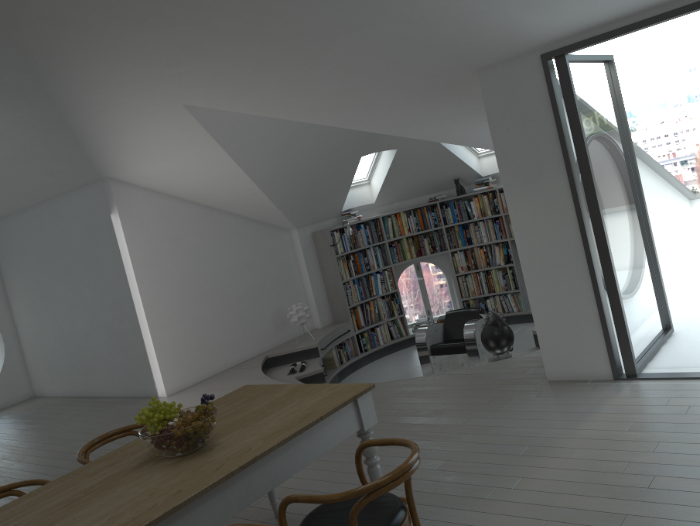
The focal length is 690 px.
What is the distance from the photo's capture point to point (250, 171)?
760 centimetres

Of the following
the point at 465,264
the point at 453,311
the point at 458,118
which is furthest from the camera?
the point at 465,264

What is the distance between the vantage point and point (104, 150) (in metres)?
7.01

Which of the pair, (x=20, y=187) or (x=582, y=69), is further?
(x=582, y=69)

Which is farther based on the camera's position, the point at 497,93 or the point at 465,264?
the point at 465,264

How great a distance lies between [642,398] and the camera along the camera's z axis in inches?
179

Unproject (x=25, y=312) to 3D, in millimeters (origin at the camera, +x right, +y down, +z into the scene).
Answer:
(-4595, 698, 9857)

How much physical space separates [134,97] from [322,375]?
400 cm

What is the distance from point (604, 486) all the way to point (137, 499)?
2.30 m

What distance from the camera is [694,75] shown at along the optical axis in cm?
1957

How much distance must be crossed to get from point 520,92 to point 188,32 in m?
2.41

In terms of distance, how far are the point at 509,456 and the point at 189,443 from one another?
2062 millimetres

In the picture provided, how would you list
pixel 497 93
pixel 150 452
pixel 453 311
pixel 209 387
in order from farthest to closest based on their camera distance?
pixel 453 311, pixel 209 387, pixel 497 93, pixel 150 452

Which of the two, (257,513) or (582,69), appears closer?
(257,513)

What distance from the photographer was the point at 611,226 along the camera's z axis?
24.5 meters

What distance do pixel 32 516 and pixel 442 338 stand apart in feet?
20.9

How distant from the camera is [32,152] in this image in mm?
7115

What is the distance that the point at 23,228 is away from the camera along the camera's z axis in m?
9.36

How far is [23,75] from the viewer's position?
17.9ft

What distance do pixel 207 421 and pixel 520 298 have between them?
7.73m

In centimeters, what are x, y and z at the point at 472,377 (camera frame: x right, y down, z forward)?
(105, 98, 590)

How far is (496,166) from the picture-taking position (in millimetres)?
10084

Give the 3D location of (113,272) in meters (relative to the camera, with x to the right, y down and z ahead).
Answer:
(-2.81, 0.11, 8.21)
